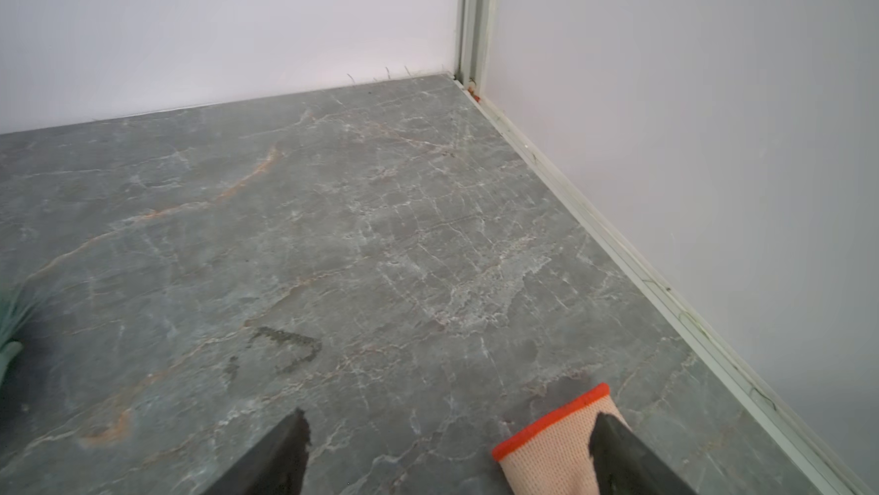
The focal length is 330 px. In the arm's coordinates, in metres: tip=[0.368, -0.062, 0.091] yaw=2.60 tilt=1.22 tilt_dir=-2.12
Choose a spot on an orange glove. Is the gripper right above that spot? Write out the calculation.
Orange glove: pixel (549, 467)
Going straight down, the gripper lands at: (442, 489)
Gap right in the picture: about 0.049 m
Gap up in the picture: about 0.006 m
Picture right, in the arm's axes = (cos(yaw), sin(yaw)) = (cos(2.60), sin(2.60)) = (-0.857, 0.516)
Picture up, in the arm's axes = (-sin(yaw), cos(yaw)) = (-0.516, -0.857)
Move = gap right * picture right + gap up * picture up = 0.049 * (-0.857, 0.516) + 0.006 * (-0.516, -0.857) = (-0.045, 0.020) m
New position = tip + move = (0.368, -0.062) + (-0.045, 0.020) = (0.323, -0.042) m
Distance to move = sqrt((-0.045)^2 + 0.020^2) = 0.049 m
Lined up (within 0.02 m)? 0.049 >= 0.02, so no
